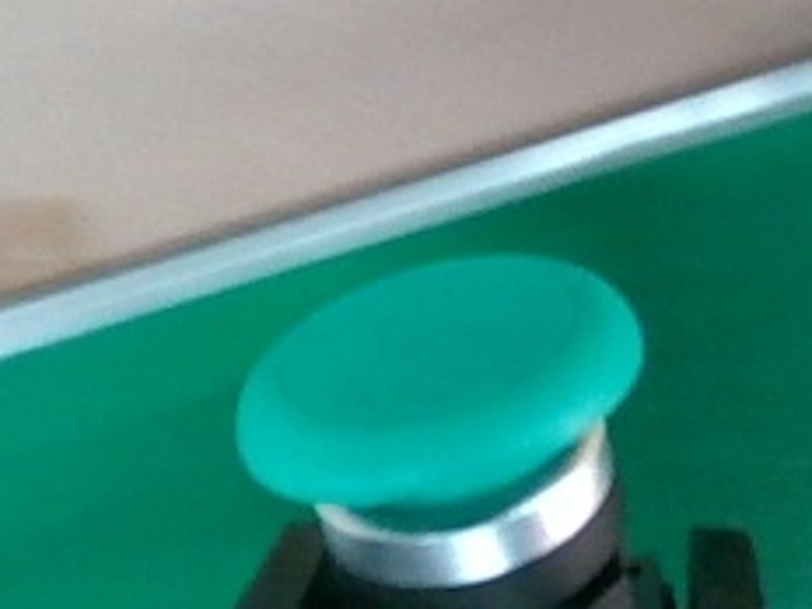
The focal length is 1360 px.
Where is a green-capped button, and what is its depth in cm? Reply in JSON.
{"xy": [435, 383], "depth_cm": 13.8}
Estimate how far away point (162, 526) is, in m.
0.233
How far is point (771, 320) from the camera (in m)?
0.215
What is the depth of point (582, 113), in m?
0.281
